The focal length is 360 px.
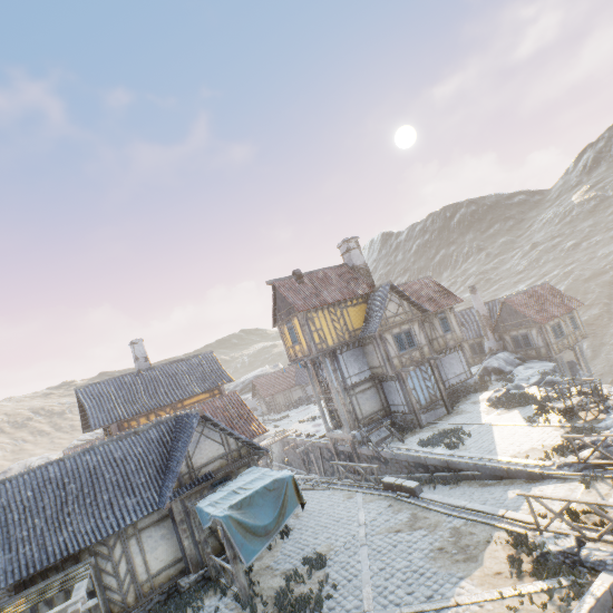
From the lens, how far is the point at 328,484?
1875cm

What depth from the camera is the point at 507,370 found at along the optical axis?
29317 mm

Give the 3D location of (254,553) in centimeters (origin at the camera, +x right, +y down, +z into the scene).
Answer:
(-175, 835, 1151)

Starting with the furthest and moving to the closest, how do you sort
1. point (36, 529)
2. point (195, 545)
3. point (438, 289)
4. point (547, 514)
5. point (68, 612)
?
1. point (438, 289)
2. point (195, 545)
3. point (36, 529)
4. point (547, 514)
5. point (68, 612)

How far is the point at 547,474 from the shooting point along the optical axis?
13.2 m

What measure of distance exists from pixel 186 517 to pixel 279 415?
3746 cm

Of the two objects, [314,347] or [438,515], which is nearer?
[438,515]

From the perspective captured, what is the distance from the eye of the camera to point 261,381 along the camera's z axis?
178 feet

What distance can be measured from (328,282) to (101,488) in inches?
739

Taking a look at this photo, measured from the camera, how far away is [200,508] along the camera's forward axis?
41.7 feet

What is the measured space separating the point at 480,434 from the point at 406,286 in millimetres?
13723

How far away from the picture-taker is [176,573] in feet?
44.2

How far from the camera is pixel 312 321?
24206 millimetres

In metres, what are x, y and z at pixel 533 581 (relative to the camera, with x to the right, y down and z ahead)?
(5.68, 6.92, 8.67)

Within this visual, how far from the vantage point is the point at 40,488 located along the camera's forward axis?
1299 cm

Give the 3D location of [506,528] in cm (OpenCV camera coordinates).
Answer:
(615, 688, 1071)

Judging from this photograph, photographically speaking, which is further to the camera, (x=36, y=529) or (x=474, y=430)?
(x=474, y=430)

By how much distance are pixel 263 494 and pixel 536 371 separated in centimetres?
2316

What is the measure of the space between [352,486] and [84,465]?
40.3 feet

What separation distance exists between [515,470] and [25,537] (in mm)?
18325

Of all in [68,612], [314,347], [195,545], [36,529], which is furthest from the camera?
[314,347]

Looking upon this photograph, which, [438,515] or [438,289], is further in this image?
[438,289]

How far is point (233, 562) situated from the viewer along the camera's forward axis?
11.4m
